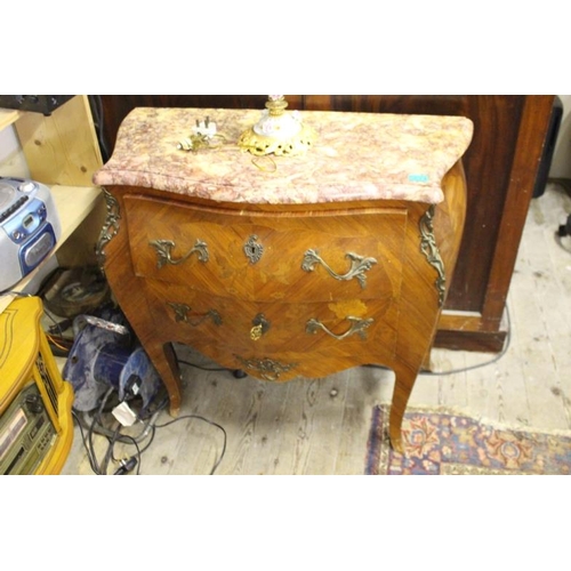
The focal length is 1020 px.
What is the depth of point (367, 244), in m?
2.178
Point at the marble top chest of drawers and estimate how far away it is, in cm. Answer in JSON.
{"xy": [287, 242], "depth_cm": 218.5}
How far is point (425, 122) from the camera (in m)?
2.353
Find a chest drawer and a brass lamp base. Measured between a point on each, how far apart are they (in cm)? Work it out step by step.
Chest drawer: pixel (268, 250), depth ≈ 219.9 cm
Brass lamp base: pixel (278, 131), depth ≈ 224.7 cm
Difference in the image plane ≈ 26.4 cm
Depth difference = 224.7 − 219.9 = 4.8 cm
Distance = √(difference in the image plane² + depth difference²) = √(26.4² + 4.8²) = 26.8 cm
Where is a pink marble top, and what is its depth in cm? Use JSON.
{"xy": [292, 179], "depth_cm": 215.7}
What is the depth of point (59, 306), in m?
2.864
